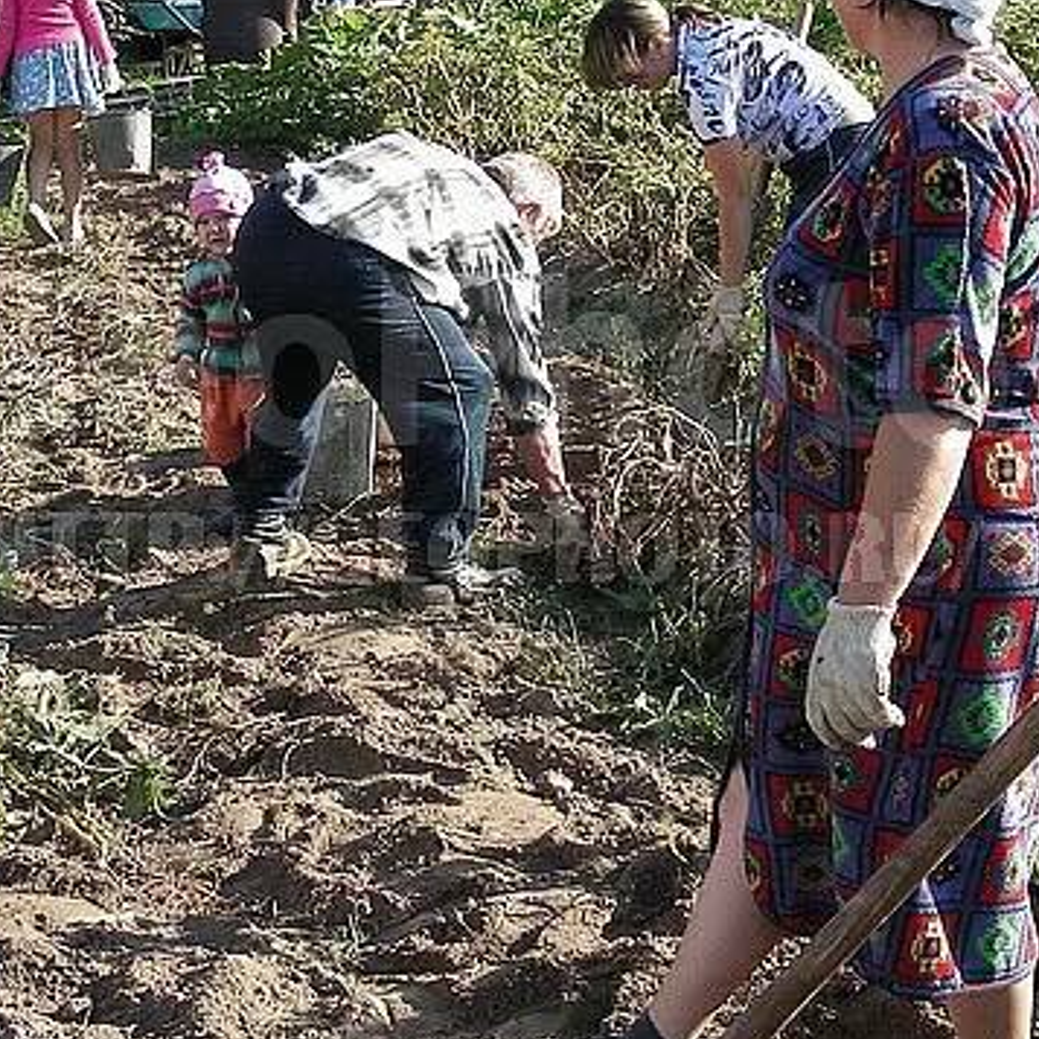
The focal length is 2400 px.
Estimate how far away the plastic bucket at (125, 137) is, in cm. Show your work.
Edge pixels: (120, 96), (120, 178)
Actual size ≈ 34.0 cm
Size in pixels = 178 − 96 = 82 px
Depth = focal length × actual size ÷ size in pixels = 2400 × 34.0 ÷ 82 = 995.1 cm
